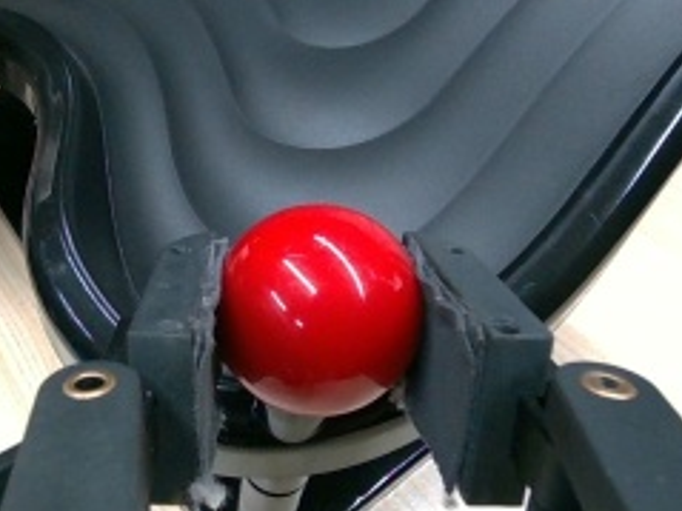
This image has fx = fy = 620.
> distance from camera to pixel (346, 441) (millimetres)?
It's about 112 millimetres away.
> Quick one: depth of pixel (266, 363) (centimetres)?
Estimated at 8.7 centimetres.
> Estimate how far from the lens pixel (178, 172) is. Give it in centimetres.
About 16.5 centimetres from the camera.
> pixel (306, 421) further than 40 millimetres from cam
yes
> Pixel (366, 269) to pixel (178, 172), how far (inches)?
Looks like 3.7 inches.
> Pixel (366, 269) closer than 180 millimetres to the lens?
yes
